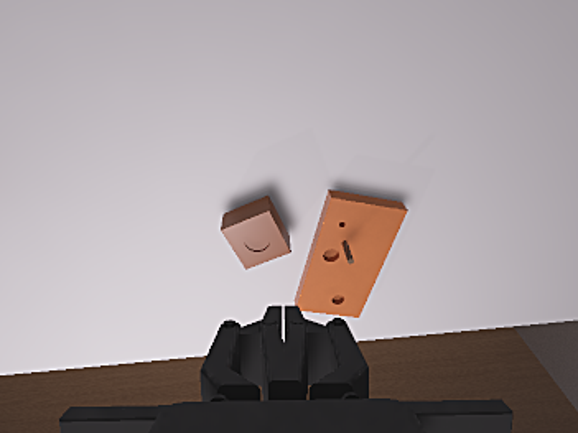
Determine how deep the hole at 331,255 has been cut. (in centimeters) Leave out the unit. 1.0
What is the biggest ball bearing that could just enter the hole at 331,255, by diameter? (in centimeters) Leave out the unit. 2.0
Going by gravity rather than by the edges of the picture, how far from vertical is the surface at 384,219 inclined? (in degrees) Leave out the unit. 90
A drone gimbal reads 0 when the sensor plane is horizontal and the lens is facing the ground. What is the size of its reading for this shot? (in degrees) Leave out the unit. 31
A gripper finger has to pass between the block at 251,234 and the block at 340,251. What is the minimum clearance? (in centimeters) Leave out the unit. 3.0
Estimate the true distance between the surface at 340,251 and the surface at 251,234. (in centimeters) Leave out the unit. 11.3
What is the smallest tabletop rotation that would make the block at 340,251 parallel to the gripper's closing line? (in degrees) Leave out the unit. 77
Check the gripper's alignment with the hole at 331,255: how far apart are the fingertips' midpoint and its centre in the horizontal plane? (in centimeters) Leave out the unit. 15.8
